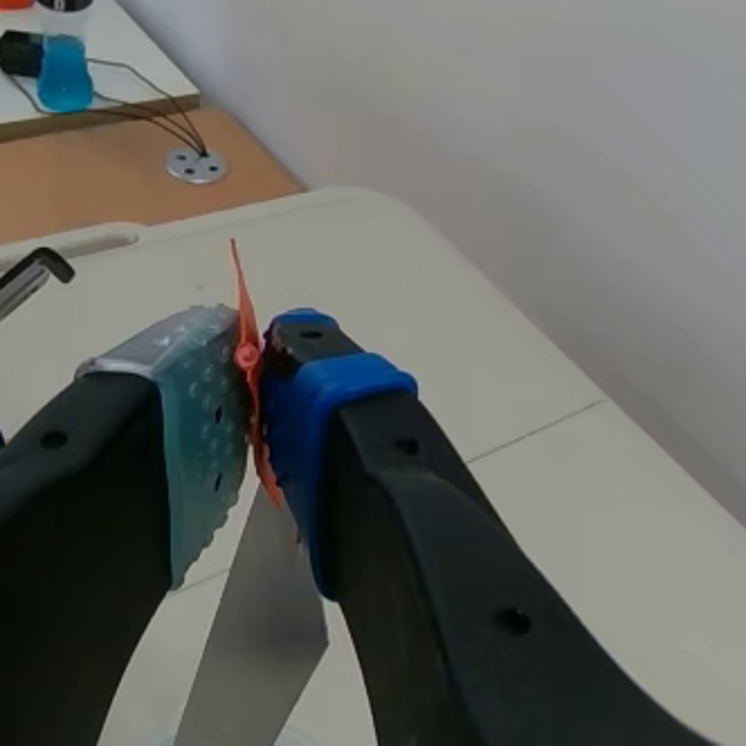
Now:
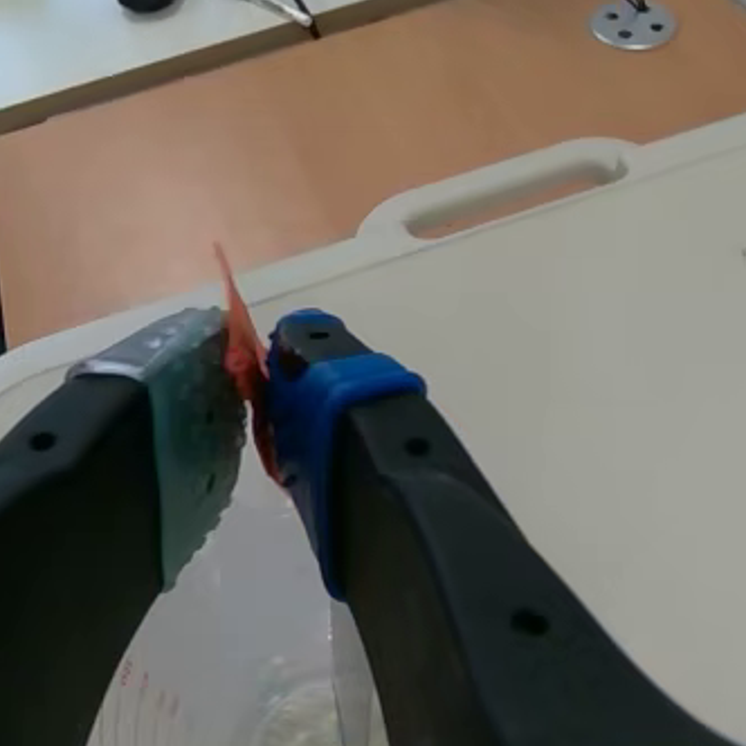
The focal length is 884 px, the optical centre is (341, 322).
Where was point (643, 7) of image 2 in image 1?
[204, 154]
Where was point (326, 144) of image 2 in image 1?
out of view
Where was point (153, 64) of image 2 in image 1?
out of view
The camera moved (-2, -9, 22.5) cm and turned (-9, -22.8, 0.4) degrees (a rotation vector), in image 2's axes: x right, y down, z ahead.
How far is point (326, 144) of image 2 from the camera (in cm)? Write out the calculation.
Match in image 1: out of view, so can't triangulate
Estimated depth ≈ 74.5 cm
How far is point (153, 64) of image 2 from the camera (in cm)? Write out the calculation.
Match in image 1: out of view, so can't triangulate
Estimated depth ≈ 83.6 cm
